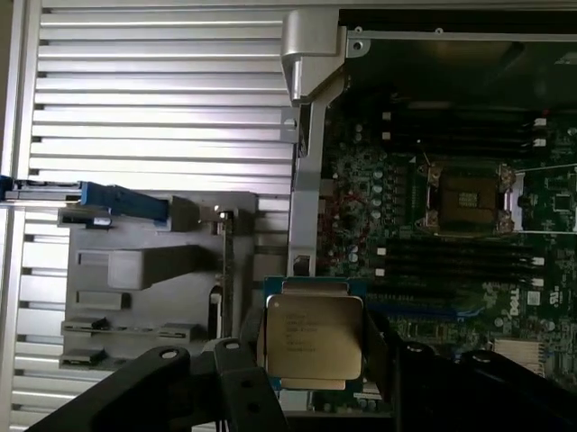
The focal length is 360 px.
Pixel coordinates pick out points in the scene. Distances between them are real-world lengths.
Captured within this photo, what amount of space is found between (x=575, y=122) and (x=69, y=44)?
1.877ft

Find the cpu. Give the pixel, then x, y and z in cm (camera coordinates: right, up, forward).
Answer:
(315, 332), at (1.1, -4.4, 13.8)

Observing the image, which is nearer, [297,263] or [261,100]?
[297,263]

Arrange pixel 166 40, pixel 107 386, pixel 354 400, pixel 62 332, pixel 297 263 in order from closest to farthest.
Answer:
pixel 107 386 < pixel 297 263 < pixel 354 400 < pixel 62 332 < pixel 166 40

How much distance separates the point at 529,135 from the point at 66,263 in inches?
20.52

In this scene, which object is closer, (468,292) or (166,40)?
(468,292)

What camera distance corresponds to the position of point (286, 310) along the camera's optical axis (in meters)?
0.139

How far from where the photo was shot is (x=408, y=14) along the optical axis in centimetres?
22.3

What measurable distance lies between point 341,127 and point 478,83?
13.3cm

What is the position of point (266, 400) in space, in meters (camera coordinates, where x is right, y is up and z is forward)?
(-0.005, -0.039, 0.076)

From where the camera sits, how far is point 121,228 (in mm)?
399

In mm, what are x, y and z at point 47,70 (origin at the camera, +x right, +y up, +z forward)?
(-290, 181, 423)

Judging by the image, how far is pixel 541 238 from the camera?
13.97 inches

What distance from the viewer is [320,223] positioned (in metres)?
0.359

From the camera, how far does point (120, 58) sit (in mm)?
416

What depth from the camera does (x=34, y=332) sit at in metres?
0.411

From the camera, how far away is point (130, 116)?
1.347ft

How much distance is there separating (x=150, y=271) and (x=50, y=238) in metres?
0.233
